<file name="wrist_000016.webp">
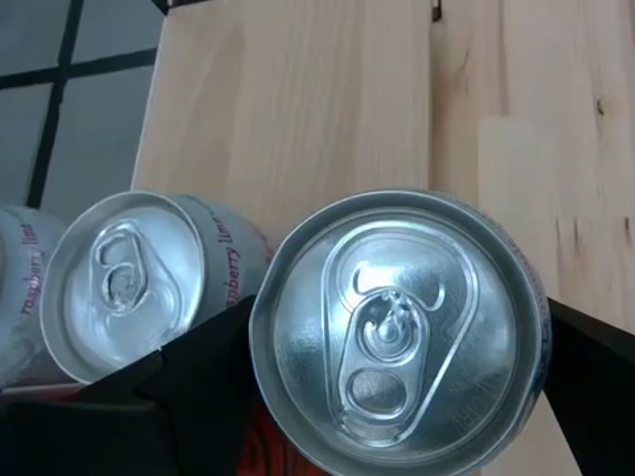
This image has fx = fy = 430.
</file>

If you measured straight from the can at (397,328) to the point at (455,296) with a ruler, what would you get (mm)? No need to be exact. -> In the real scene, the can at (397,328) and the point at (455,296) are separated by 13 mm, point to point.
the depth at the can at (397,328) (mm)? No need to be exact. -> The camera sees the can at (397,328) at a depth of 85 mm.
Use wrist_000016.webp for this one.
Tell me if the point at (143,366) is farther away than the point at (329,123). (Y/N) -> N.
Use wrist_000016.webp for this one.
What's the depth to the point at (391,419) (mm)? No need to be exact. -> The point at (391,419) lies at roughly 83 mm from the camera.
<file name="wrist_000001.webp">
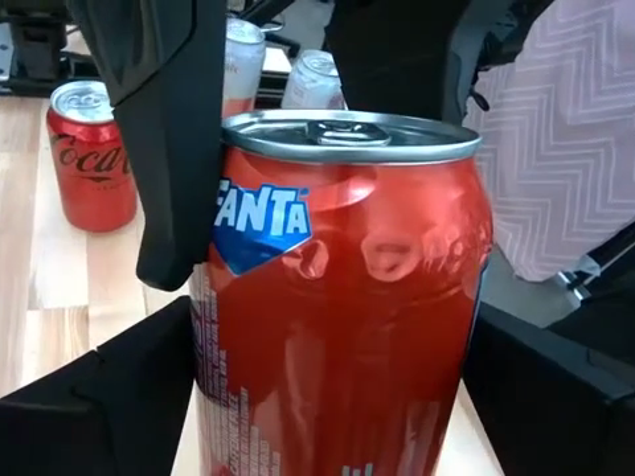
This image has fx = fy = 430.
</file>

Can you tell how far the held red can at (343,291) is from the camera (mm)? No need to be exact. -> Looking through the camera, the held red can at (343,291) is about 74 mm away.
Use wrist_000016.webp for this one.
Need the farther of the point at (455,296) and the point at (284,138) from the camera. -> Of the point at (455,296) and the point at (284,138), the more remote from the camera is the point at (284,138).
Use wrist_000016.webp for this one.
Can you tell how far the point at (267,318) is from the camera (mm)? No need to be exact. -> Relative to the camera, the point at (267,318) sits at a depth of 93 mm.
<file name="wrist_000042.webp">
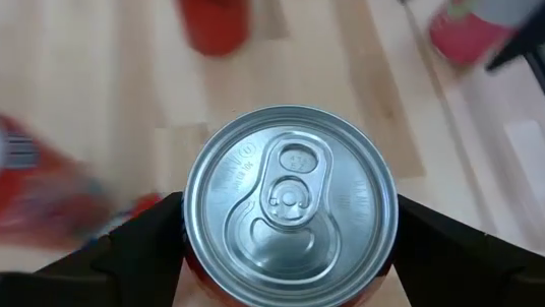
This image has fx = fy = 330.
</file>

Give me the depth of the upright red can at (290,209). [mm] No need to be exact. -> The upright red can at (290,209) appears at a camera distance of 88 mm.
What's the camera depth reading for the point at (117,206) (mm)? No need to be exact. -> The camera sees the point at (117,206) at a depth of 253 mm.
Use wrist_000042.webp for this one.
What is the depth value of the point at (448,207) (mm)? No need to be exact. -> Looking through the camera, the point at (448,207) is about 276 mm away.
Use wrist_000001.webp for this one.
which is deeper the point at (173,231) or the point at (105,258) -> Given the point at (173,231) and the point at (105,258), the farther one from the lens is the point at (105,258).
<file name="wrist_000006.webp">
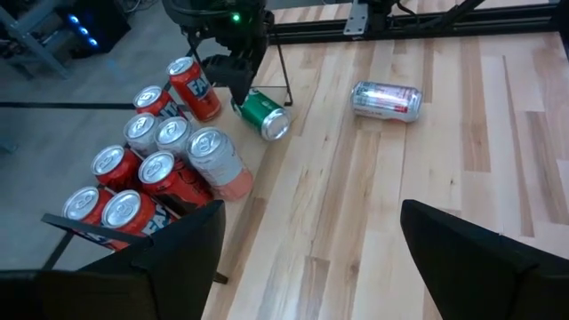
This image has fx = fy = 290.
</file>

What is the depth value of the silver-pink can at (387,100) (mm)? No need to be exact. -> Measured from the camera, the silver-pink can at (387,100) is 524 mm away.
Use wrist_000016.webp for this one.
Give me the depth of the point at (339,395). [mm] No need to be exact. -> The point at (339,395) is at a depth of 86 mm.
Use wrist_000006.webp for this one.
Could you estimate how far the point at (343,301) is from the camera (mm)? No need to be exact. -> Relative to the camera, the point at (343,301) sits at a depth of 402 mm.
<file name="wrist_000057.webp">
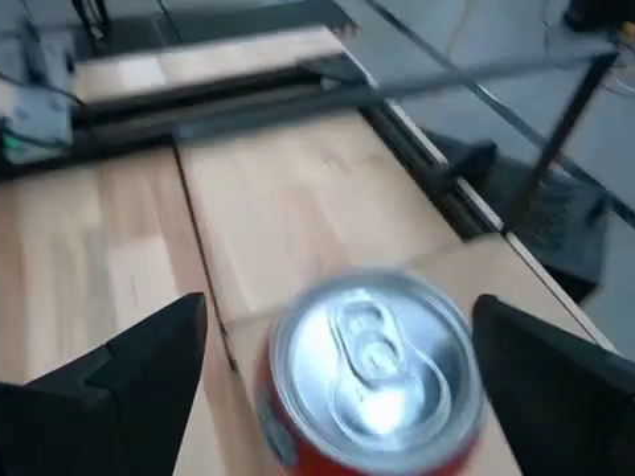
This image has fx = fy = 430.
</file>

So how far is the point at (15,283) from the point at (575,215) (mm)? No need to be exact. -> The straight-line distance between the point at (15,283) and the point at (575,215) is 826 mm.
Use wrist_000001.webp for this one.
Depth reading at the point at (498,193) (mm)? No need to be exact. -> The camera is separated from the point at (498,193) by 2252 mm.
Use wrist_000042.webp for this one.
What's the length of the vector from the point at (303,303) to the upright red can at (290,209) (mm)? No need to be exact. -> From the point at (303,303) to the upright red can at (290,209) it is 23 mm.
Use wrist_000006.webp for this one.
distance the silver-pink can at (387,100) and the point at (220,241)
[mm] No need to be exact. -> Straight-line distance, the silver-pink can at (387,100) to the point at (220,241): 490 mm.
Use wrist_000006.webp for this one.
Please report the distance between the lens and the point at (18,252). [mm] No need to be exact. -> The point at (18,252) is at a depth of 1667 mm.
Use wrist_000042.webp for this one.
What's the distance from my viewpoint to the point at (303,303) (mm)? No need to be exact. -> The point at (303,303) sits 80 mm from the camera.
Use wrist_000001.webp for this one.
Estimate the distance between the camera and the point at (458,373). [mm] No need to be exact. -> The point at (458,373) is at a depth of 91 mm.
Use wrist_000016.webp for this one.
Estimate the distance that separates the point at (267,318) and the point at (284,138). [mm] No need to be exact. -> Straight-line distance, the point at (267,318) to the point at (284,138): 198 mm.
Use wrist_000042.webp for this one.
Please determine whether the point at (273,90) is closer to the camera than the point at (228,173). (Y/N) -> N.
